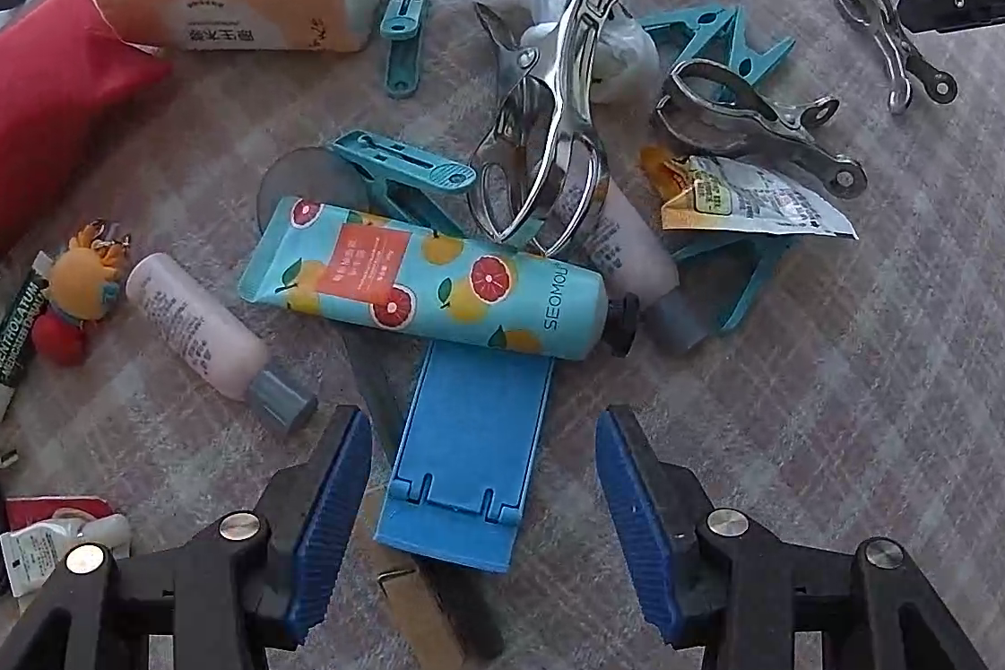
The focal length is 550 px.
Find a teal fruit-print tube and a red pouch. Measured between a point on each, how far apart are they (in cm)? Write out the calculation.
Teal fruit-print tube: at (325, 261), depth: about 15.5 cm
Red pouch: at (62, 55), depth: about 15.5 cm
Offset in the image plane: about 14.3 cm
Depth offset = 15.5 - 15.5 = 0.0 cm
Distance = sqrt(offset in the image plane^2 + depth offset^2) = sqrt(14.3^2 + 0.0^2) = 14.3 cm
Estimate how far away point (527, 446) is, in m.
0.14
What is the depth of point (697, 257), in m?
0.17
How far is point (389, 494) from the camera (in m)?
0.14
